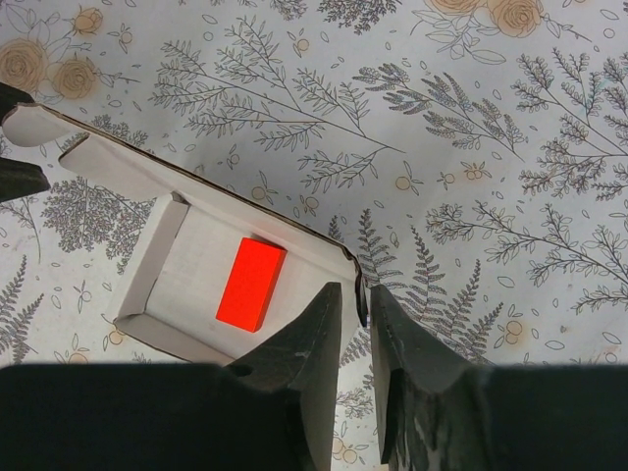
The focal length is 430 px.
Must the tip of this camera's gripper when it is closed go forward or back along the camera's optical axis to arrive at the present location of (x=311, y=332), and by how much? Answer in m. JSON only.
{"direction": "back", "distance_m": 0.052}

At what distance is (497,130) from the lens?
0.795 ft

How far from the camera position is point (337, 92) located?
262 millimetres

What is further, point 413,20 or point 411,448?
point 413,20

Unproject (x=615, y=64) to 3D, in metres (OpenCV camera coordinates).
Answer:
(0.178, -0.101, 0.232)

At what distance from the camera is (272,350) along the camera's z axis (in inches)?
3.41

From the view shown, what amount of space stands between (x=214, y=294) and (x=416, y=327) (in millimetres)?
192

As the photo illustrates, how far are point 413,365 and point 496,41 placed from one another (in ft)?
0.788

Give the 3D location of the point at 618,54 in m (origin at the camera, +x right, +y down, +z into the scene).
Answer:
(0.180, -0.107, 0.232)

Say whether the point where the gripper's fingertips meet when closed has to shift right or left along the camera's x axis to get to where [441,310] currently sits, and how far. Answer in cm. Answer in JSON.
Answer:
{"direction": "right", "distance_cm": 6.0}

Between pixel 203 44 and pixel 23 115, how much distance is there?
0.153 m

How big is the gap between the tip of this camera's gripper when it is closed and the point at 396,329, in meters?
0.052

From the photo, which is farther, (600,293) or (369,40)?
(369,40)

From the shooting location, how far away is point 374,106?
0.843 feet

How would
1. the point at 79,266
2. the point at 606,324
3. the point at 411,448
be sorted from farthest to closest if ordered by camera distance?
the point at 79,266, the point at 606,324, the point at 411,448

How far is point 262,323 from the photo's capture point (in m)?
0.255

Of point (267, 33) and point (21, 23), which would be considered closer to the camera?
point (267, 33)

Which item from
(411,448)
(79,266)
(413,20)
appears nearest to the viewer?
(411,448)

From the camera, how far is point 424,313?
244 mm

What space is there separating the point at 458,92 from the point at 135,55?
0.208 m

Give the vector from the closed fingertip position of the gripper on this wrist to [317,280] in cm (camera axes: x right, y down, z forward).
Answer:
(-1.2, 0.7, 10.6)

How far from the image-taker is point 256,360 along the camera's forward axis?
8.0 cm

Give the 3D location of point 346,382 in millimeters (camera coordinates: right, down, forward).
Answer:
(20, 87, 249)

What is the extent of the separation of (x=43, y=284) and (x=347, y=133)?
8.54 inches

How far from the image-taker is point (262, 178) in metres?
0.267

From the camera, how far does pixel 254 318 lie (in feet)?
0.808

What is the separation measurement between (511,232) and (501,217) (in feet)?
0.034
